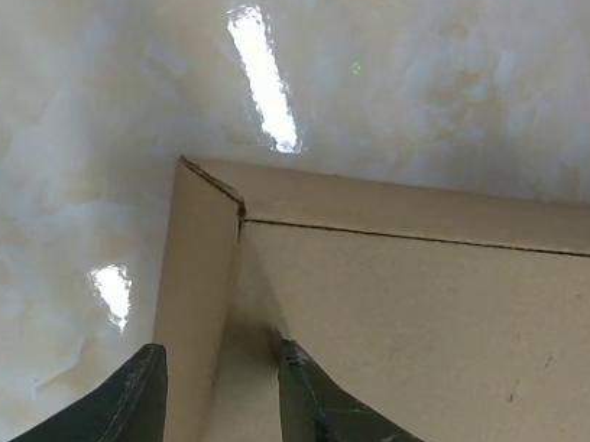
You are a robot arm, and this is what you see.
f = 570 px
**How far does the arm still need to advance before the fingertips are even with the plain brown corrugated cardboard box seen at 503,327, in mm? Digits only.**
17

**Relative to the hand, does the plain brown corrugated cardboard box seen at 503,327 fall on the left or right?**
right

